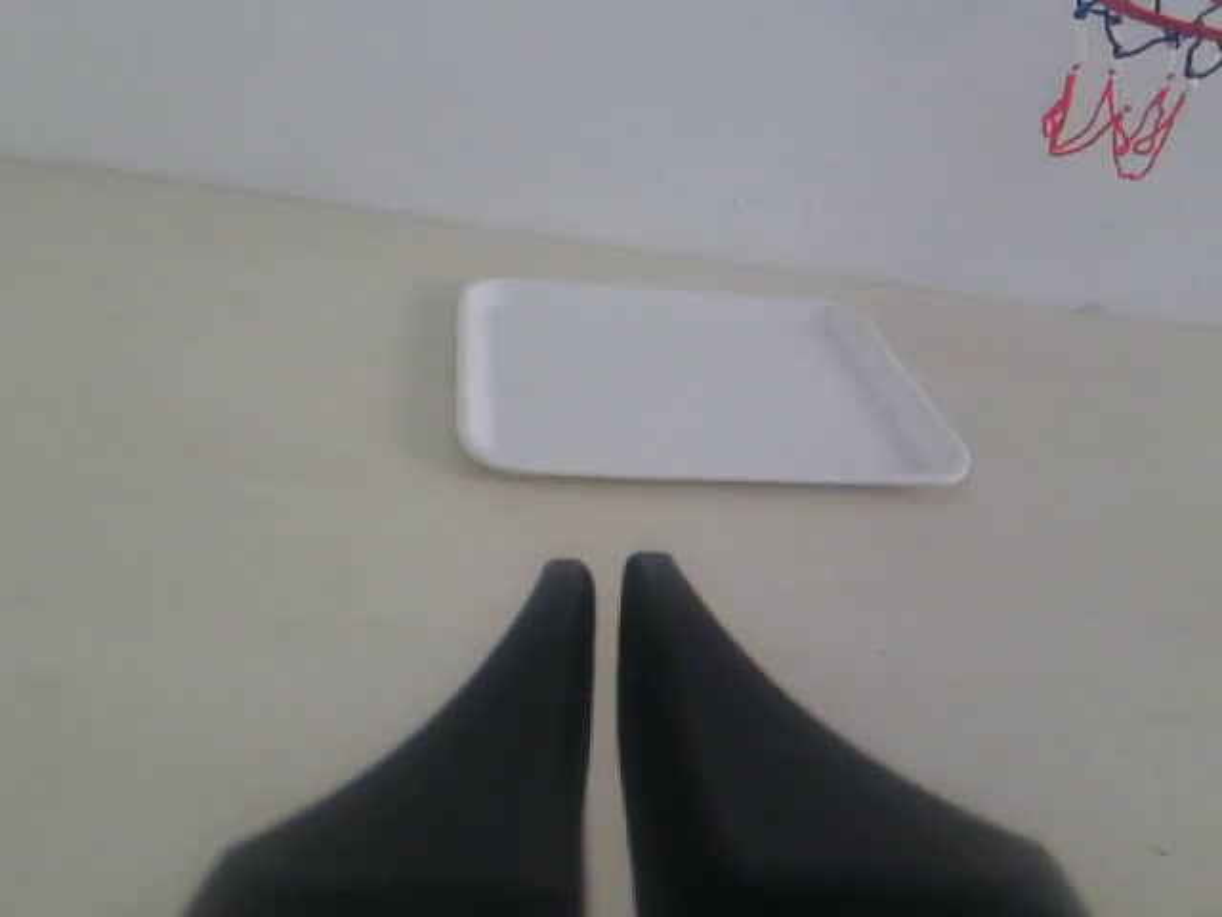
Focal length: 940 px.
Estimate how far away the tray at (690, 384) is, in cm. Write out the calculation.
True size ~ 26.3 cm
Edge pixels: (456, 374), (926, 395)
Size in the image = sqrt((926 - 456)**2 + (395 - 374)**2) = 470 px
Distance = focal length * true size / size in the image = 940 * 26.3 / 470 = 52.6 cm
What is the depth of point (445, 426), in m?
0.460
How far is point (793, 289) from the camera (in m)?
0.652
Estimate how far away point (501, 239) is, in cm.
65.4
